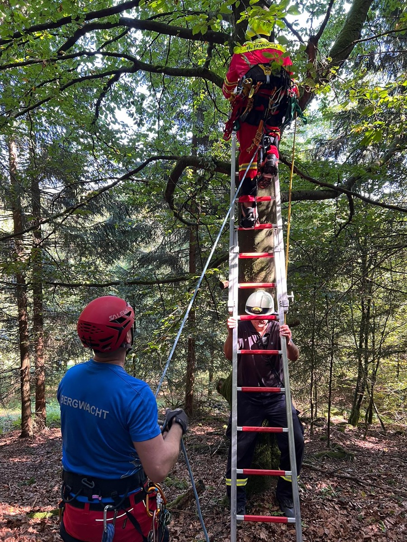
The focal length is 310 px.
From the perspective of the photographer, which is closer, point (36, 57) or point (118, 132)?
point (36, 57)

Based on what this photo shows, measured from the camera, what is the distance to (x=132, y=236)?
12.1 m

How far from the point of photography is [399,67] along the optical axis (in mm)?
7539

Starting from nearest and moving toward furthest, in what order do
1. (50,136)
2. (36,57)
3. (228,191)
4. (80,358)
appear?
1. (36,57)
2. (228,191)
3. (50,136)
4. (80,358)

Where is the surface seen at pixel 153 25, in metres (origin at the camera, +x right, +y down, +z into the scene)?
(-0.71, -3.54, 4.53)

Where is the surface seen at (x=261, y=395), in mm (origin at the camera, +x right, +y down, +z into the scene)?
(592, 1284, 3232)

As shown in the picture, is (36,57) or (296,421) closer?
(296,421)

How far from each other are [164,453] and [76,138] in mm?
6546

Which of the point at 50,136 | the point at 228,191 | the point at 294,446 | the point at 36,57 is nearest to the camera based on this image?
the point at 294,446

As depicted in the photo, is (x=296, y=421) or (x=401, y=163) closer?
(x=296, y=421)

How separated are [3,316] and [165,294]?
21.3 feet

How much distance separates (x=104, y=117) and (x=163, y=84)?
1.71 metres

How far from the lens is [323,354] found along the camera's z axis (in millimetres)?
7734

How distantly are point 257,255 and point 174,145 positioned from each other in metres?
5.24

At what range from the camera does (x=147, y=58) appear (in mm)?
7633

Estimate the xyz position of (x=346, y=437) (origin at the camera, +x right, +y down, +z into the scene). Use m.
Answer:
(3.67, 4.27, 8.06)

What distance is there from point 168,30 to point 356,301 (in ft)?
19.8

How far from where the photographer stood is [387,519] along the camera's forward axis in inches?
138

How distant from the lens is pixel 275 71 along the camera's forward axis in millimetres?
3277

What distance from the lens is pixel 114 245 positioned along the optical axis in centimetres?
1202

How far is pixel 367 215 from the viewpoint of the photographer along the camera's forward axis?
6574 mm

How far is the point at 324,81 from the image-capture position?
12.8 ft

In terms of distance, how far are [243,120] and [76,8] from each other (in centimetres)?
296
